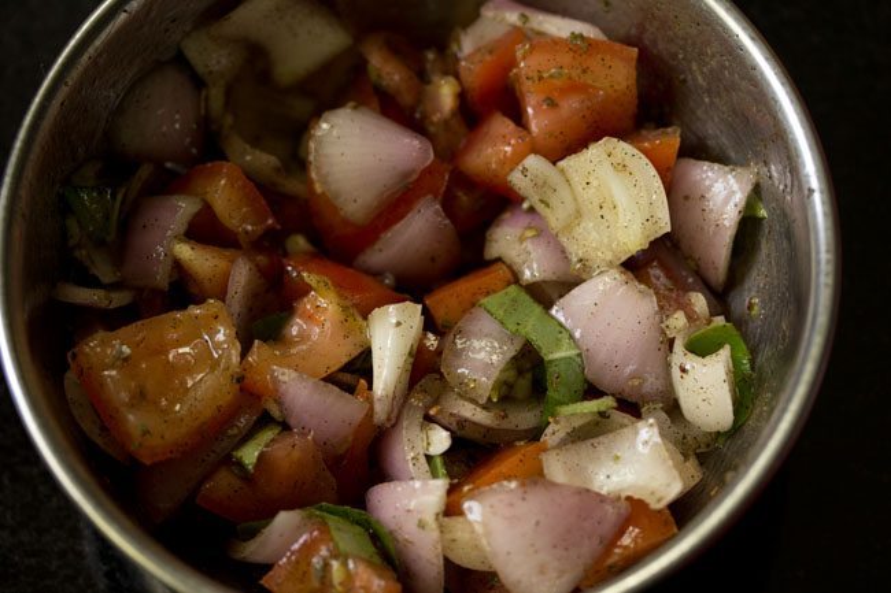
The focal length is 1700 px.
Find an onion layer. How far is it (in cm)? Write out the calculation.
Position in the image: (618, 336)
Edges: (590, 280), (653, 400)
Size in the image = sqrt((653 - 590)^2 + (400 - 280)^2) = 136 px
True size ≈ 2.8 cm
Distance from the camera = focal length * true size / size in the image = 1700 * 2.8 / 136 = 35.0 cm
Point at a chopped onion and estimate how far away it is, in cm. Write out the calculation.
Position in the image: (596, 202)
Edges: (511, 171), (669, 228)
Size in the image = sqrt((669 - 511)^2 + (228 - 171)^2) = 168 px
True size ≈ 3.5 cm
Distance from the camera = focal length * true size / size in the image = 1700 * 3.5 / 168 = 35.4 cm
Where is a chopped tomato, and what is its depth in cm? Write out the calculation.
Position in the image: (163, 380)
Edges: (95, 406), (240, 349)
Size in the image = sqrt((240 - 95)^2 + (406 - 349)^2) = 156 px
True size ≈ 3.1 cm
Distance from the camera = focal length * true size / size in the image = 1700 * 3.1 / 156 = 33.8 cm
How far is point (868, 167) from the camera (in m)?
0.423
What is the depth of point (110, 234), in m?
0.364
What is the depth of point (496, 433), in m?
0.357
